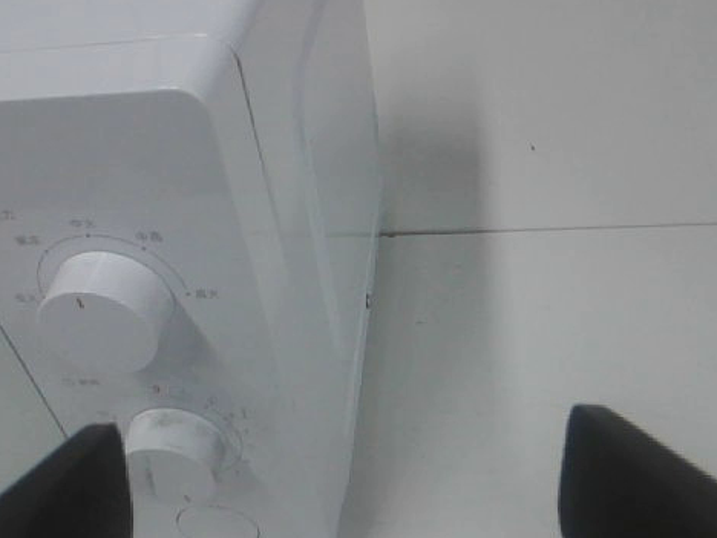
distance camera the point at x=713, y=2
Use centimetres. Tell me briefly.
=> Looks like 77.7 centimeters.
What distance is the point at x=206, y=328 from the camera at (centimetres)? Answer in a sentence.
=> That's 24.4 centimeters.
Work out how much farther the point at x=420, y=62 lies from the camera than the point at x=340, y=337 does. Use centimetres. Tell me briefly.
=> Around 35.1 centimeters, I think.
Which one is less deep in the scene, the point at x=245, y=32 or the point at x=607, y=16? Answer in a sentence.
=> The point at x=245, y=32 is the nearer one.
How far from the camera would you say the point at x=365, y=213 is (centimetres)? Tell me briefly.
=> 46.3 centimeters.
